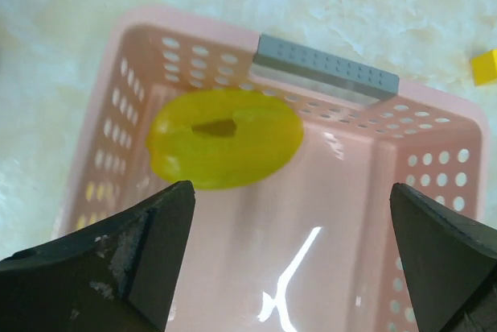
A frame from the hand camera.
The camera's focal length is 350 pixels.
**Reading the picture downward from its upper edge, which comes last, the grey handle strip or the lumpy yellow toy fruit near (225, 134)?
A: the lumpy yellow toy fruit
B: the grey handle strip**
A: the lumpy yellow toy fruit

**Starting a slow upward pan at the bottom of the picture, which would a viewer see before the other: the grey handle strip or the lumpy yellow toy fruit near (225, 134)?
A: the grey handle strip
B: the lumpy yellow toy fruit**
B: the lumpy yellow toy fruit

